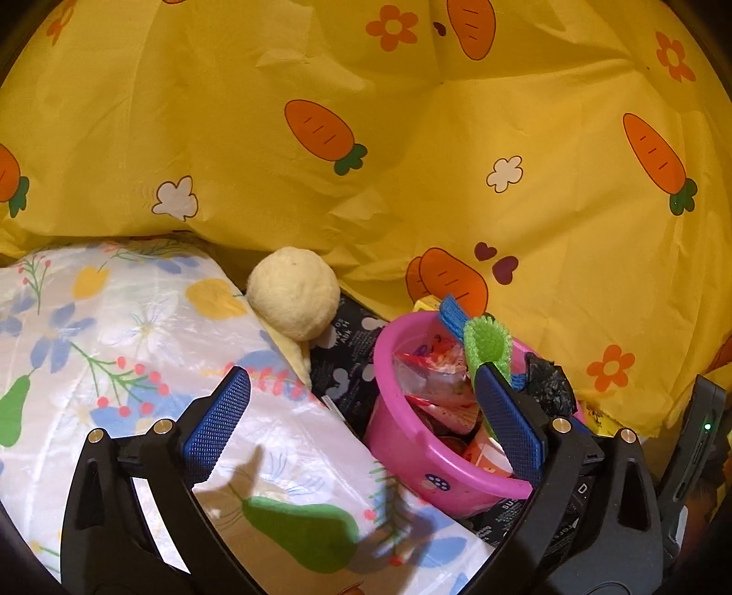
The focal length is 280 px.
What is the depth value of the surface at (222, 273) in cm? Answer: 34.9 centimetres
What is the depth value of the surface at (368, 62) in cm? Answer: 33.6 centimetres
What is the depth value of the surface at (411, 236) in cm? Answer: 50.2 centimetres
What is the depth value of the surface at (148, 304) in cm? Answer: 24.3 centimetres
What is the depth value of the surface at (482, 105) in cm? Answer: 36.8 centimetres
